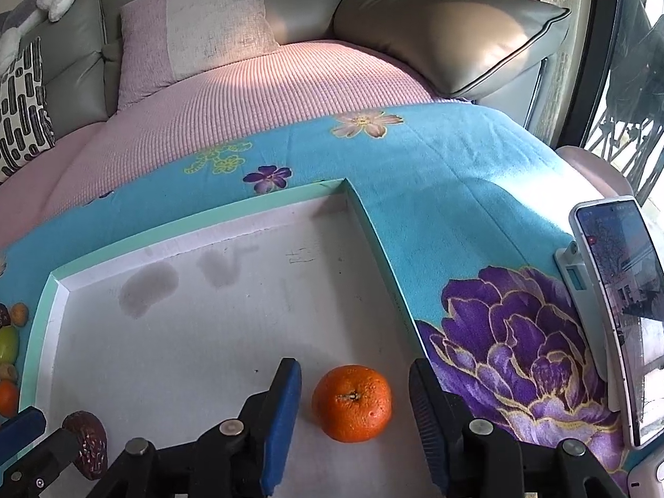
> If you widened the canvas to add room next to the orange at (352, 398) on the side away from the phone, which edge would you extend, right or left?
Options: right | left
left
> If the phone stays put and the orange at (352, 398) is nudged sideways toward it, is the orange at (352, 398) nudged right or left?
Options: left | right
right
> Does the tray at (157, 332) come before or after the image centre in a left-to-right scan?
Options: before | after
before
